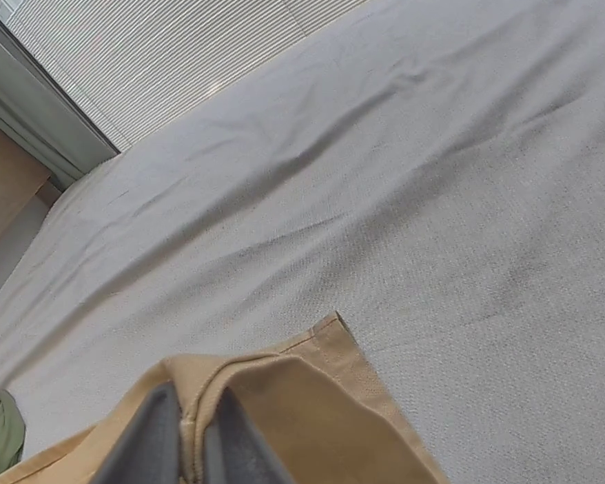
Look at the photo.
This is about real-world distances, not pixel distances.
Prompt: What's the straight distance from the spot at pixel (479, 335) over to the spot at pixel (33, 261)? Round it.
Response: 95 centimeters.

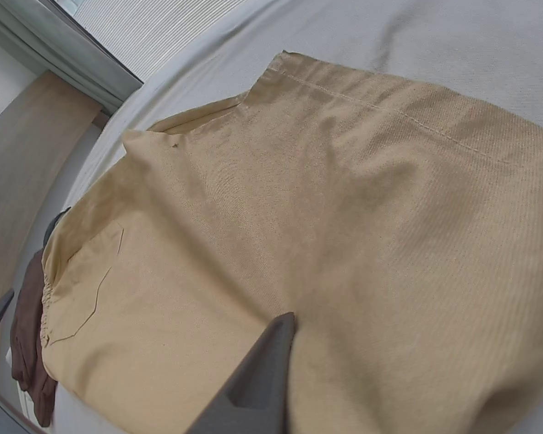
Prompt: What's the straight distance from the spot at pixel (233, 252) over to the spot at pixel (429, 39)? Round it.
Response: 19 centimeters.

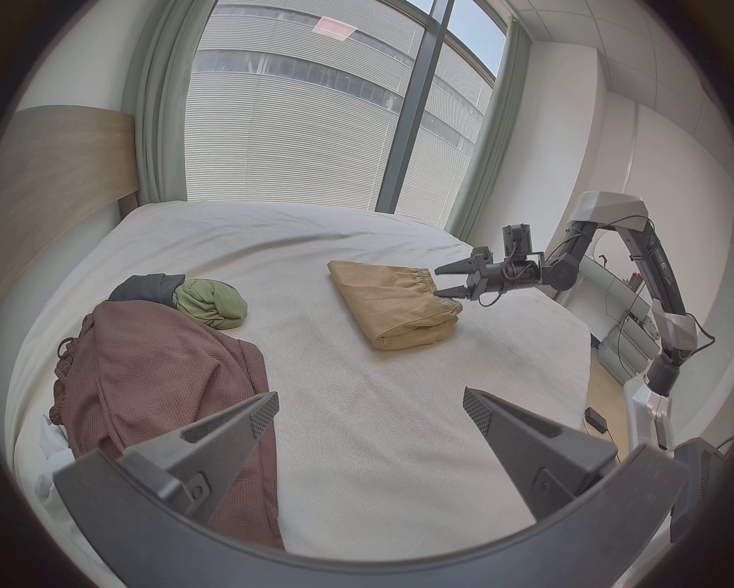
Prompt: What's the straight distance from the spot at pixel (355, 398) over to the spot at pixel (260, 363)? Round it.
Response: 14 centimeters.

